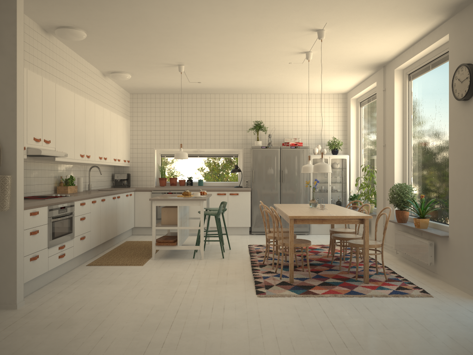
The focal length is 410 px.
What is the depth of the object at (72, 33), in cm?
484.9
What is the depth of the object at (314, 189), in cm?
552.3
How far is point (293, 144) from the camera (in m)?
8.30
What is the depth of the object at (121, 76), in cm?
692.3
